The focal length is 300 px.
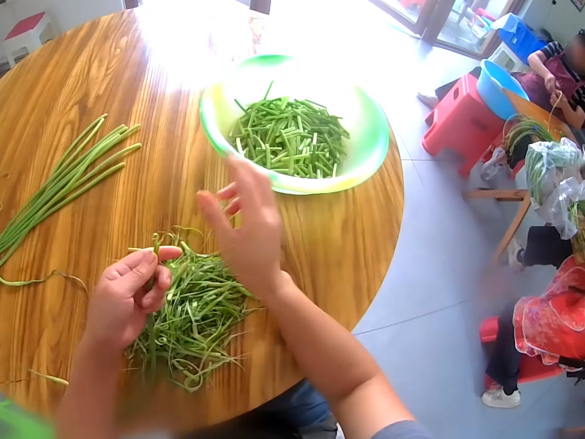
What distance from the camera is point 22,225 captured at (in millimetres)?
352

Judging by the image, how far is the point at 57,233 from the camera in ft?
1.212

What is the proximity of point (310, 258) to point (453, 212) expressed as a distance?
4.406ft

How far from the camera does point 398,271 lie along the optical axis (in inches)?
51.23

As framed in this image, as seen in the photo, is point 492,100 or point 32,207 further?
point 492,100

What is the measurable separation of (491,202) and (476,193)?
161 mm

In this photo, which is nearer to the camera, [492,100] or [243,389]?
[243,389]

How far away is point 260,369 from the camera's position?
1.180 ft

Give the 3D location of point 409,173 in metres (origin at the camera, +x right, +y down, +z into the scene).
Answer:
(0.627, -0.243, 1.517)

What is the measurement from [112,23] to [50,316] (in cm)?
79.3

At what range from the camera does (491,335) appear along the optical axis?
1120 mm

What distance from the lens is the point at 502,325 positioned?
101.0cm

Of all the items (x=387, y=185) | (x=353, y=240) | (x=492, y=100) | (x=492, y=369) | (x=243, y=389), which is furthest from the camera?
(x=492, y=100)

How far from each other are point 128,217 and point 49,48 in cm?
64.3

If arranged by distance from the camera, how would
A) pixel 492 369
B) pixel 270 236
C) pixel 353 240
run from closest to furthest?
pixel 270 236 → pixel 353 240 → pixel 492 369

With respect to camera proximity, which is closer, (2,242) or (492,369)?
(2,242)

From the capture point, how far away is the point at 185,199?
435 millimetres

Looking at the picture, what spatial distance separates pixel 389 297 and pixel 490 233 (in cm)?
81.4

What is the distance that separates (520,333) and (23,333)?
1.491 metres

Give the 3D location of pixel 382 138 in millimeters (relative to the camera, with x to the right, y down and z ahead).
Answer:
(143, -126, 449)

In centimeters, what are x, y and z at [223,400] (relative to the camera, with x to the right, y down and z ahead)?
(-8.1, 23.2, 32.9)

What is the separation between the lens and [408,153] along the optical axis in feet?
5.139

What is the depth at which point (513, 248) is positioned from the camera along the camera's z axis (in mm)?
1239
